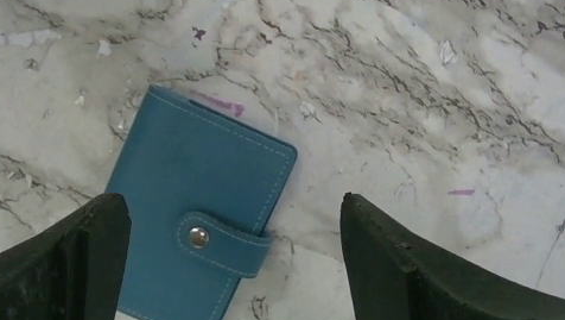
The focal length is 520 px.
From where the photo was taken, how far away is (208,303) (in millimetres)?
246

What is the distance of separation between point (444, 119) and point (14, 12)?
0.212m

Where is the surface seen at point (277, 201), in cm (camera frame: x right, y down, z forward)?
(-0.3, 1.9, 24.5)

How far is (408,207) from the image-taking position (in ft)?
0.829

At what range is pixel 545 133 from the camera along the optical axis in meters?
0.246

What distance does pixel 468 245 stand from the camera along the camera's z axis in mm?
255

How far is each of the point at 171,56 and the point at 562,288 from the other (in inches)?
8.60

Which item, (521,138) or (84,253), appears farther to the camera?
(521,138)

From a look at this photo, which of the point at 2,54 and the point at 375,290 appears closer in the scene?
the point at 375,290

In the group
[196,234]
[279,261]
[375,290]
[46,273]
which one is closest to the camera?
[46,273]

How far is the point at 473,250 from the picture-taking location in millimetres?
256

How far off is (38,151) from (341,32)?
0.159 m

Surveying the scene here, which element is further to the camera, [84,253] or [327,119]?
[327,119]

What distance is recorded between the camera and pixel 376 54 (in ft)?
0.788

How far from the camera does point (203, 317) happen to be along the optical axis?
0.810 feet

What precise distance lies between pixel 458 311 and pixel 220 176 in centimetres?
17.5

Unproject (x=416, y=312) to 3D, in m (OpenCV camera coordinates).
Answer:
(0.021, 0.024, 0.082)

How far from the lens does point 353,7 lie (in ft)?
0.776

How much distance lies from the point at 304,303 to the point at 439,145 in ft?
0.334

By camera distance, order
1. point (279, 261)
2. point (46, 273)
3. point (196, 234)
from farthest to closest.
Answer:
point (279, 261) > point (196, 234) > point (46, 273)

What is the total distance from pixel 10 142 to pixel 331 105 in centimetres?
16.1

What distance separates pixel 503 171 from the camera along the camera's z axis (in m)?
0.249

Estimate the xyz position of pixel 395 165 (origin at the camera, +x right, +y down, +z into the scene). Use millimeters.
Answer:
(53, 3, 249)
